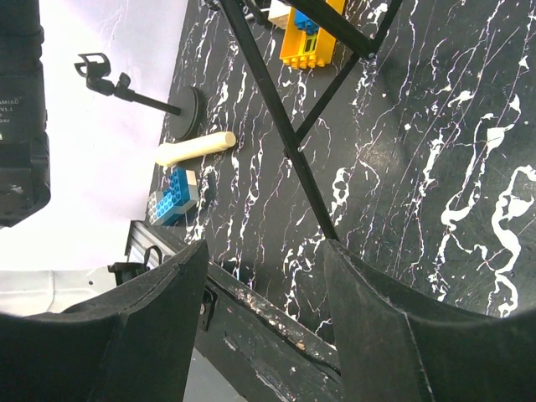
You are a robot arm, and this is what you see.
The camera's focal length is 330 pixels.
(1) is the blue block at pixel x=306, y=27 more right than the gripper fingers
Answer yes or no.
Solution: Yes
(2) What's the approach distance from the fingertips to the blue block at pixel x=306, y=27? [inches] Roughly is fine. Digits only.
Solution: 15
